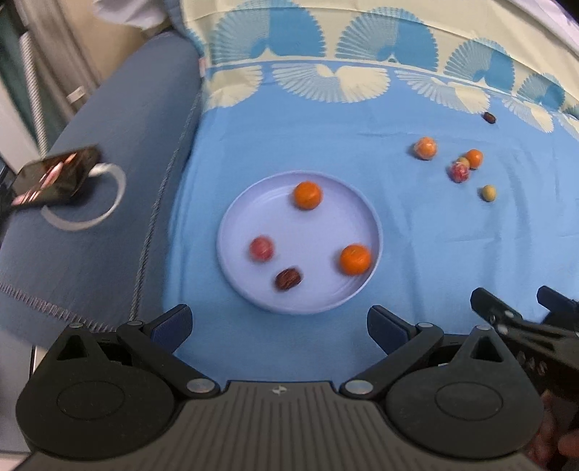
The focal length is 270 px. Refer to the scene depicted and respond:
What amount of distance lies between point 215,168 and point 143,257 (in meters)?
0.195

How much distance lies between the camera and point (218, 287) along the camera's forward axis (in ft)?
1.042

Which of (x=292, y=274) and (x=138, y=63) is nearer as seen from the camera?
(x=292, y=274)

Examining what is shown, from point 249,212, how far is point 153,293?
164 mm

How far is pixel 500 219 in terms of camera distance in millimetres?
327

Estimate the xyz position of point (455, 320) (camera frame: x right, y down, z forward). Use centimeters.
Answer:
(21.2, 9.6, 26.9)

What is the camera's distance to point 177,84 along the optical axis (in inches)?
15.98

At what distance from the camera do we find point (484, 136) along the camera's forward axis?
418 millimetres

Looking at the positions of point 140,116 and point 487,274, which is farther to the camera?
point 140,116

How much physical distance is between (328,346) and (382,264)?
0.119 metres

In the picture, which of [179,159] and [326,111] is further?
[326,111]

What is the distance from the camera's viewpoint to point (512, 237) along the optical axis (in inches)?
12.11

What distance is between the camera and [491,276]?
11.25 inches

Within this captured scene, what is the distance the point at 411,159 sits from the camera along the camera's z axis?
1.319ft

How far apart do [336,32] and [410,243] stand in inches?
19.96

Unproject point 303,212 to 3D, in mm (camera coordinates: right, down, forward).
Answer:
(29, -40, 359)

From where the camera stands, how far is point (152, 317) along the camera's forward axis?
276 mm
